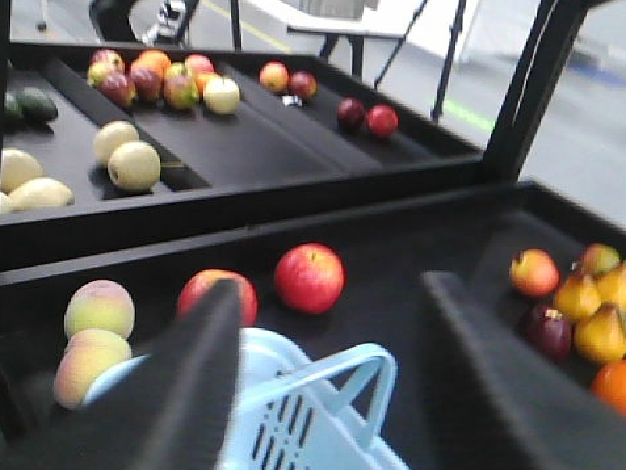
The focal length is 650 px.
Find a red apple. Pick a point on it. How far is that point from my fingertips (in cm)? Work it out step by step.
Where the fingertips would meet: at (333, 319), depth ~ 12.0 cm
Red apple: at (534, 275), depth ~ 106.5 cm
Forward = object depth - fingertip depth = 106.5 - 12.0 = 94.5 cm
Right of the fingertips ~ 33.2 cm
Down from the fingertips ~ 16.2 cm
Straight-line distance = sqrt(forward**2 + right**2 + down**2) = sqrt(94.5**2 + 33.2**2 + 16.2**2) = 101.5 cm
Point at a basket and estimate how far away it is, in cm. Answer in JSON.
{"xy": [298, 443], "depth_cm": 59.1}
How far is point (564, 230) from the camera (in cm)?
134.3
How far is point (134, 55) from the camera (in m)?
1.574
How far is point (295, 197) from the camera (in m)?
1.118
